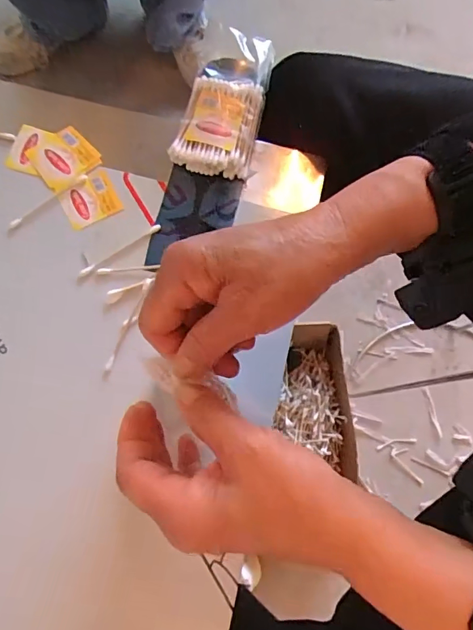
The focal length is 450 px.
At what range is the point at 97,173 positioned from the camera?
1.191ft

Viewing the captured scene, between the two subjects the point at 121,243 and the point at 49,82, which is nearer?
the point at 121,243

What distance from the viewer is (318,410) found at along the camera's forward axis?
0.726 meters

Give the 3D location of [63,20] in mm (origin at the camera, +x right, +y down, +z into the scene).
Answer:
(-321, -547, 830)

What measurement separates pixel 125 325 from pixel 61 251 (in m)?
0.079

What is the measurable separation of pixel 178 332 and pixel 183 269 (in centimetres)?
4.2

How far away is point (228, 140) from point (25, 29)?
2.434ft

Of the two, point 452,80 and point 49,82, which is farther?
point 49,82

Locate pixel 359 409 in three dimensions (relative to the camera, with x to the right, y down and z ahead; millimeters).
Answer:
(213, 163, 771)

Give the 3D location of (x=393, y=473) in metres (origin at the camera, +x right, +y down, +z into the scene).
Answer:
(0.263, 0.266, 0.749)

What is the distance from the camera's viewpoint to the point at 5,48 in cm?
87.1

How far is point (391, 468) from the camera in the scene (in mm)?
751

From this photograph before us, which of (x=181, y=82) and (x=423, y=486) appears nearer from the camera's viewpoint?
(x=423, y=486)

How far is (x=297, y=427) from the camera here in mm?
722

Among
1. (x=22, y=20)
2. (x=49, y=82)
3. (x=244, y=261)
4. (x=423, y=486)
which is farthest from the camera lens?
(x=49, y=82)

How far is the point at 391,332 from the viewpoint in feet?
2.671

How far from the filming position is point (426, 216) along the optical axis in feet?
0.736

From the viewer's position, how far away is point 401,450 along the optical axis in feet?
2.490

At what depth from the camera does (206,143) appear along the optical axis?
357 millimetres

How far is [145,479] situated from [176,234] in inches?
7.85

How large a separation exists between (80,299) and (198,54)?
756mm

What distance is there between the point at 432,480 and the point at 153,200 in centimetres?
66.1

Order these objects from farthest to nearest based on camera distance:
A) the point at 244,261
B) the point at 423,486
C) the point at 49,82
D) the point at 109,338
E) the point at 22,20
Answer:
the point at 49,82 → the point at 22,20 → the point at 423,486 → the point at 109,338 → the point at 244,261
